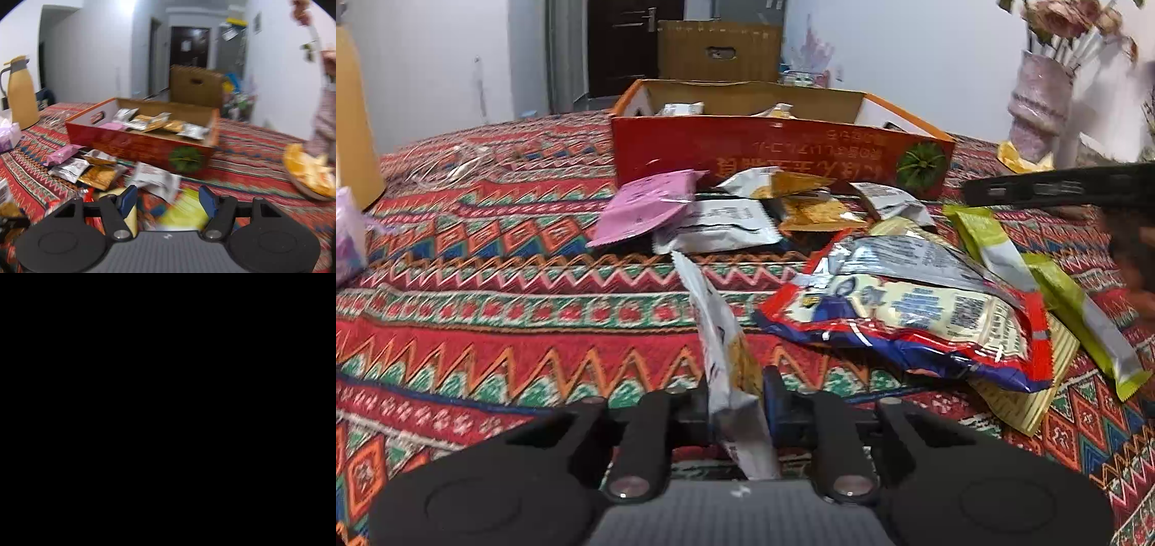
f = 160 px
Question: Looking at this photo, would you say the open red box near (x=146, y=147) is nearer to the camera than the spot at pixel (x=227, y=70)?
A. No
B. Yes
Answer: B.

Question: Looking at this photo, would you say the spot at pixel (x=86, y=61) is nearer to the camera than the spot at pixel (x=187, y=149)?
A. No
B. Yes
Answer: A.

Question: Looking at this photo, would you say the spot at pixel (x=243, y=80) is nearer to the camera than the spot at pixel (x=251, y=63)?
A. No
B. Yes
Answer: A.

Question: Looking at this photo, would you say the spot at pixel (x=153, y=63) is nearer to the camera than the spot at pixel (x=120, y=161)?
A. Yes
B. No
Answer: B.

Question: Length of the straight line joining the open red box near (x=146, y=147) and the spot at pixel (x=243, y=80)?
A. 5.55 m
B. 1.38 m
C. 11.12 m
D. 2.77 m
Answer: D.

